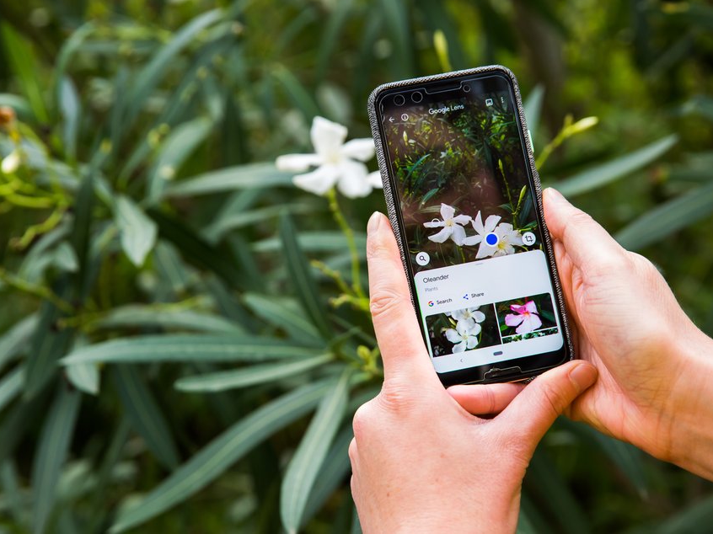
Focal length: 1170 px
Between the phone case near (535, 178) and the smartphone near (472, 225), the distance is four centimetres.
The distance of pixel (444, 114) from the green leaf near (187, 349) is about nineteen centimetres.
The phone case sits fifty-four centimetres from the camera.
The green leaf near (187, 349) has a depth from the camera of sixty-three centimetres.
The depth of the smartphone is fifty-four centimetres.
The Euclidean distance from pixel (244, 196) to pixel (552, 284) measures thirty-one centimetres.
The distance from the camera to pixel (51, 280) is seventy centimetres.
